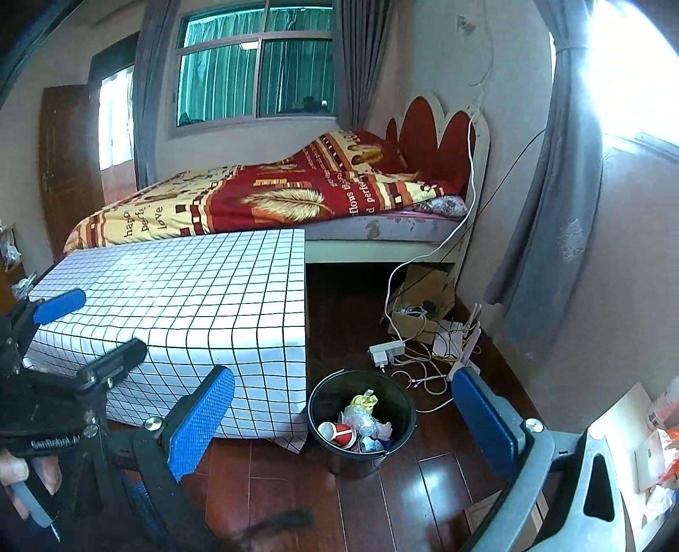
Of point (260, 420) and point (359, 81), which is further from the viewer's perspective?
point (359, 81)

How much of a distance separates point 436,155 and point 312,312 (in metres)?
1.041

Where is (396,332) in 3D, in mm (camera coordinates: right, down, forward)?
(235, 232, 1034)

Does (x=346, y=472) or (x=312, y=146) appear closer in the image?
(x=346, y=472)

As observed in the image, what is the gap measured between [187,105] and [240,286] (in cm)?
240.6

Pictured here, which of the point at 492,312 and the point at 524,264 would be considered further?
the point at 492,312

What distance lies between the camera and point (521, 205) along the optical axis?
74.7 cm

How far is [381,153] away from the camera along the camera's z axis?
1.561m

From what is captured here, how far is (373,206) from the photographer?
941 mm

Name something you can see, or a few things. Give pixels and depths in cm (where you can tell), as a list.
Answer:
- power strip (385, 352): 91.6 cm
- bed (272, 199): 90.6 cm
- yellow wrapper (366, 399): 61.4 cm
- cardboard box (420, 306)
- red-and-white paper cup (342, 434): 53.5 cm

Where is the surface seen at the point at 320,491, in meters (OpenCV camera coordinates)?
(-0.053, 0.564, 0.510)

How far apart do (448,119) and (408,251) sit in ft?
2.511

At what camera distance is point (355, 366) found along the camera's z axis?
915 mm

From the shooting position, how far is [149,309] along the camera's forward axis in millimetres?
464

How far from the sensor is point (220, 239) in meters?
0.798

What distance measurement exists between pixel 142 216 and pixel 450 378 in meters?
1.328

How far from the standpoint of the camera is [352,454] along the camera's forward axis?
409mm

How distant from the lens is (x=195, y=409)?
7.4cm
